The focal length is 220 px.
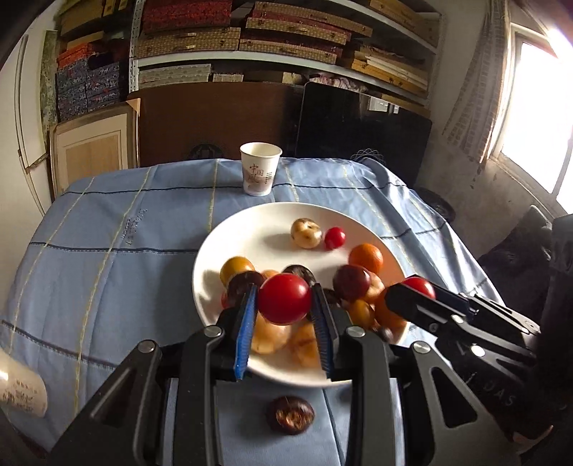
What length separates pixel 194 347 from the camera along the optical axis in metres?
0.068

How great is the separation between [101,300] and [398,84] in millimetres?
1622

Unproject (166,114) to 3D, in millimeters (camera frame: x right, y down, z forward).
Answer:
(-598, -626, 889)

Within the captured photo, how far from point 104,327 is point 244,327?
0.213m

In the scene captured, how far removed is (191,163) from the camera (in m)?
0.447

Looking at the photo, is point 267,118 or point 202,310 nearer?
point 202,310

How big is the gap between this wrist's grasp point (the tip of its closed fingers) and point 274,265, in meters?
0.148

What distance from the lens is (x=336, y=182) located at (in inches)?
19.23

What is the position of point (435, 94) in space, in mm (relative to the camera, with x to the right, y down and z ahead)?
(1106, -1026, 1059)

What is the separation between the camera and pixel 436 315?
3.66 inches

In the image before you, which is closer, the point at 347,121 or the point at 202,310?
the point at 202,310

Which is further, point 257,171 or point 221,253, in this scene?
point 257,171

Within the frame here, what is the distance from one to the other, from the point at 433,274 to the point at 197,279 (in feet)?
1.137

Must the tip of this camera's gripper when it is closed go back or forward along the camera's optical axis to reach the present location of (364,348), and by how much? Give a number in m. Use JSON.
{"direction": "back", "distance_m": 0.063}

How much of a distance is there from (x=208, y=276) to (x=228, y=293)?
0.051 m

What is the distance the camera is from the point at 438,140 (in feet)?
3.843

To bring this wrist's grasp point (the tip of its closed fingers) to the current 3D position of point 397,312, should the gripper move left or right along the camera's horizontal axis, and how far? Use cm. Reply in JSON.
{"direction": "right", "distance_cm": 6.9}

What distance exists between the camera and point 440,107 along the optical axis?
3.468 feet

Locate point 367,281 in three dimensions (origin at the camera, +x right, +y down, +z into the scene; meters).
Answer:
(0.083, 0.044, 0.203)

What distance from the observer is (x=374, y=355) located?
0.209ft

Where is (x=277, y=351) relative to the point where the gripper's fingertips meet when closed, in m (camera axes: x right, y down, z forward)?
(-0.006, 0.071, 0.052)

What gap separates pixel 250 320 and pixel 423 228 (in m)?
0.440

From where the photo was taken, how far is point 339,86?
1031 mm

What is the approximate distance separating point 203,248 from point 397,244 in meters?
0.317

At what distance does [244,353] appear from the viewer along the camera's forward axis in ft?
0.257

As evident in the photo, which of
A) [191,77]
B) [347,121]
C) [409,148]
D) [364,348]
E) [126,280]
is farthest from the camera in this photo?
[409,148]

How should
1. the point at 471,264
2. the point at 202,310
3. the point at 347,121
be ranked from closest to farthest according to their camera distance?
the point at 202,310 < the point at 471,264 < the point at 347,121
